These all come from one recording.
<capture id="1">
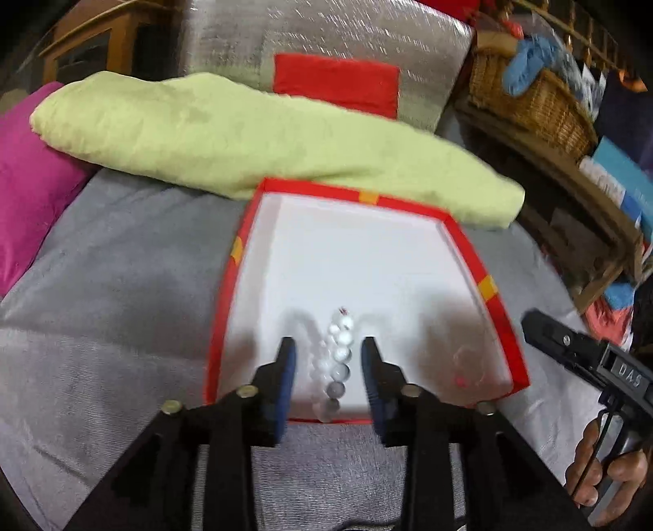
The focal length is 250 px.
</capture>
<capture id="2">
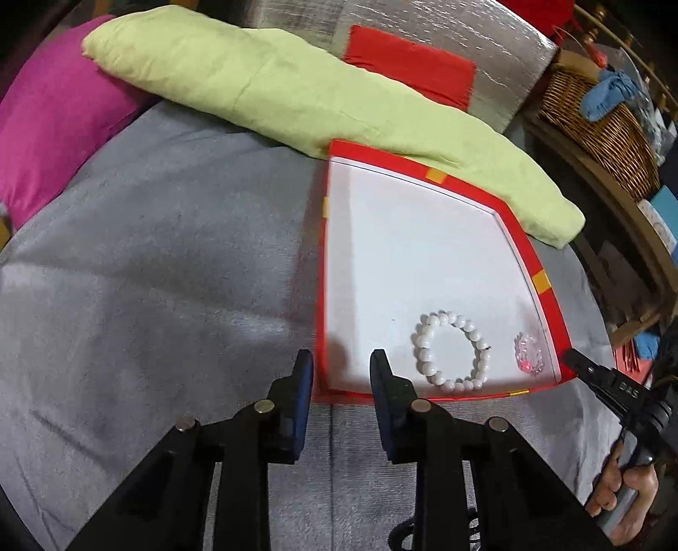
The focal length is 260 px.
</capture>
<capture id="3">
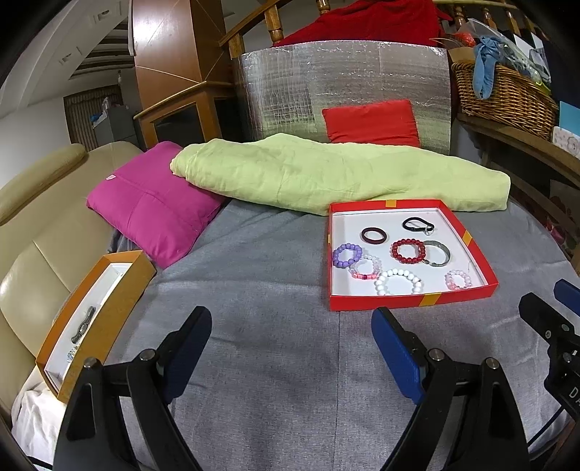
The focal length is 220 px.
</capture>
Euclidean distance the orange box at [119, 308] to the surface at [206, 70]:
95.6 cm
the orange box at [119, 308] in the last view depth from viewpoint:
31.9 cm
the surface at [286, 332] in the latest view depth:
27.4 cm
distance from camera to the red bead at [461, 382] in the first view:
18.1 cm
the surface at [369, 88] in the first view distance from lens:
60.7 cm
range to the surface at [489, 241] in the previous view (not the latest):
27.7 cm
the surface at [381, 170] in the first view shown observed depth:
32.7 cm
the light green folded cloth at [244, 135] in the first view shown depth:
25.3 cm
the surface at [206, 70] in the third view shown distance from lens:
68.0 cm
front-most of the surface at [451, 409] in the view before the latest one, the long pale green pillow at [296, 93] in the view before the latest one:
The surface at [451, 409] in the view before the latest one
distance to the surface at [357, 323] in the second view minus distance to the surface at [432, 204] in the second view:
-11.4 cm
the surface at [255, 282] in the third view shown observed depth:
35.6 cm
